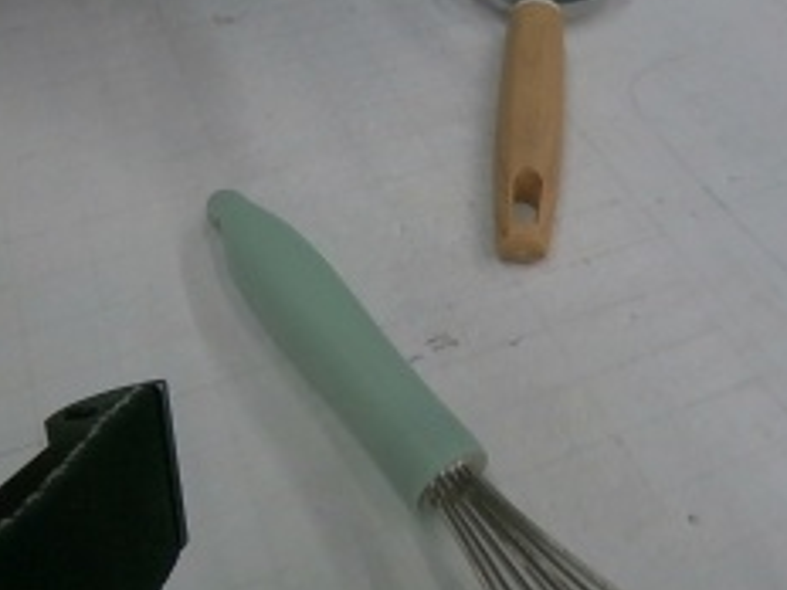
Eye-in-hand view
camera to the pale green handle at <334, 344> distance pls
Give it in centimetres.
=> Close to 19.7cm.
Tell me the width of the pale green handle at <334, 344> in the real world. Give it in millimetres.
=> The pale green handle at <334, 344>: about 24mm.
